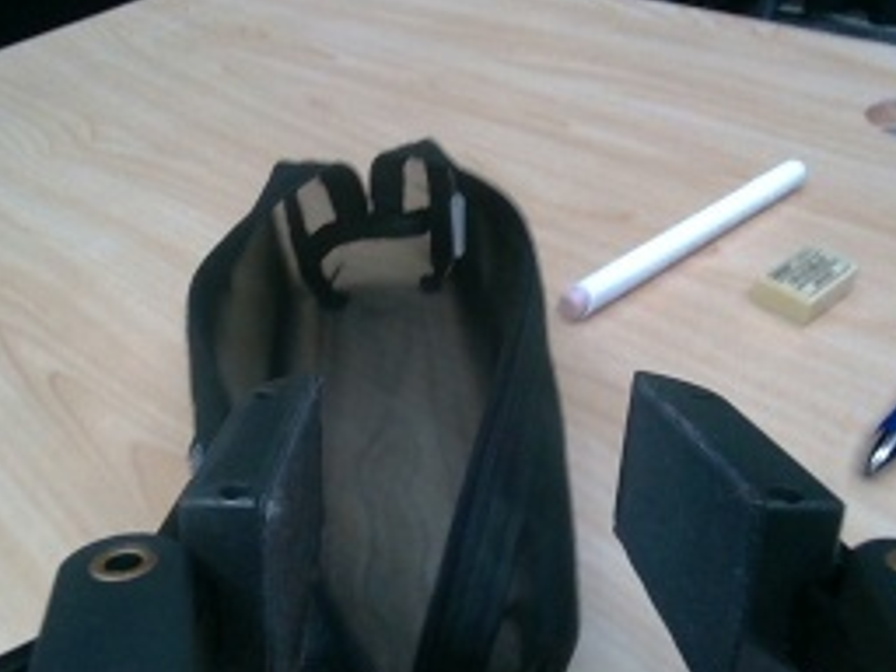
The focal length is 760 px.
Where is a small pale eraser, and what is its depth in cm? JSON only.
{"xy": [799, 288], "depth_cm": 27.6}
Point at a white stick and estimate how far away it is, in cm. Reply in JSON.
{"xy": [715, 218], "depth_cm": 31.6}
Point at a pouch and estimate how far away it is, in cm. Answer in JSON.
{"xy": [376, 292], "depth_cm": 31.2}
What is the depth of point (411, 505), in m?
0.234
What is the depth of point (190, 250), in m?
0.347
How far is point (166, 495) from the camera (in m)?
0.246
